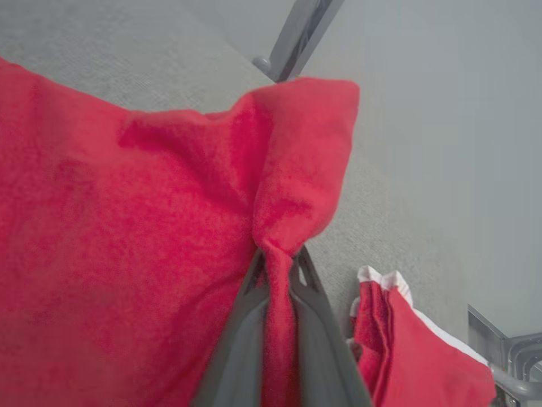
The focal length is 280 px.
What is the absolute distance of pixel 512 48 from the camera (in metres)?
0.410

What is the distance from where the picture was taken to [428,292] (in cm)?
26.7

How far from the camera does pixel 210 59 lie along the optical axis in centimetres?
28.7

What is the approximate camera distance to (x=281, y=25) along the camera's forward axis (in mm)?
532

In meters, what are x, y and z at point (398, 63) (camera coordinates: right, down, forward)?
(0.231, -0.255, 0.496)

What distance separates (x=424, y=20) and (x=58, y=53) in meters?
0.507

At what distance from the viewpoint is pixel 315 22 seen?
0.511 metres

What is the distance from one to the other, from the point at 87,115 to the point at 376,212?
261 mm

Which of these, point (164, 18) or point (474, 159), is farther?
point (474, 159)

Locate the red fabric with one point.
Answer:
[84, 226]

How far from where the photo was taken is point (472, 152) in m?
0.537

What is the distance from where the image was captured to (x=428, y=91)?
503 mm

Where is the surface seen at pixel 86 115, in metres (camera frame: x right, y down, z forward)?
(-0.099, -0.047, 0.148)

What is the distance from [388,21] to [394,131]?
207 mm

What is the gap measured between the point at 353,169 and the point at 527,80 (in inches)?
14.76

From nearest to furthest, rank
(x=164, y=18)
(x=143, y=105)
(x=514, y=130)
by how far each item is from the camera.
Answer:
(x=143, y=105)
(x=164, y=18)
(x=514, y=130)

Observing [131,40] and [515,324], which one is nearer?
[131,40]

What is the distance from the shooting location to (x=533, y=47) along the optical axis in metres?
0.396
